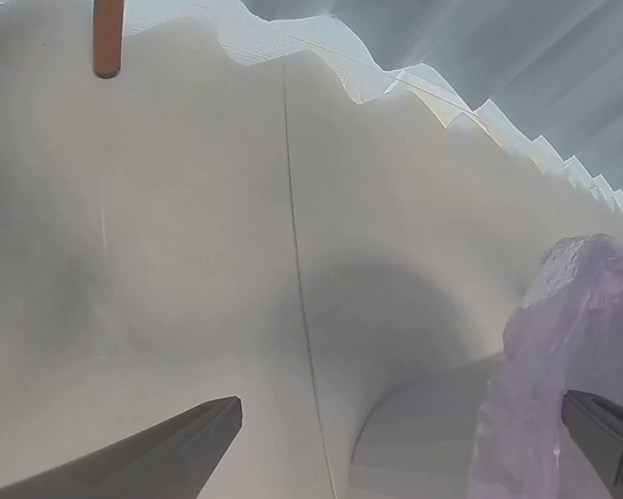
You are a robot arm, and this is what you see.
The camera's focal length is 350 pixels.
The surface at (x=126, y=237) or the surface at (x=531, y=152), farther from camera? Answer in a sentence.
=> Between the surface at (x=531, y=152) and the surface at (x=126, y=237), the one that lies farther from the camera is the surface at (x=531, y=152).
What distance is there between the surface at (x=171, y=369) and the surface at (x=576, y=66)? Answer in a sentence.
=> Measured point to point, the surface at (x=171, y=369) and the surface at (x=576, y=66) are 29.9 inches apart.
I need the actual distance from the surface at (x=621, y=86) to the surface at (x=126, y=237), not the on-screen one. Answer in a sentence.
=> The segment joining the surface at (x=621, y=86) and the surface at (x=126, y=237) has a length of 34.3 inches.
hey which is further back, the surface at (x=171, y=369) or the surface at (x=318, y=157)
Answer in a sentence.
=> Given the surface at (x=171, y=369) and the surface at (x=318, y=157), the farther one from the lens is the surface at (x=318, y=157).
